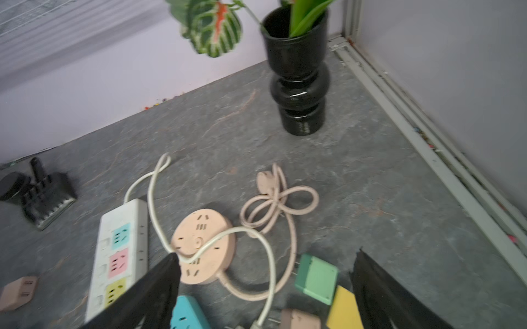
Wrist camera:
At what distance from the camera does the black vase @ <295, 55> appear? 24.2 cm
At what distance from the camera does the white power strip @ <121, 251> appear? 30.7 cm
At what distance from the camera does the teal cube plug @ <315, 281> appear? 22.8 cm
left/right + up/down from the gripper axis to the black vase @ <295, 55> right by 3.9 cm, up by 9.5 cm
In the camera on the hand, the teal cube plug @ <315, 281> is how much up or down from the gripper center line? down by 13.9 cm
is the teal cube plug @ <315, 281> more right than the gripper fingers yes
How much left-right adjustment before the fingers are lined up with the white power strip @ <121, 251>? left by 23.9 cm
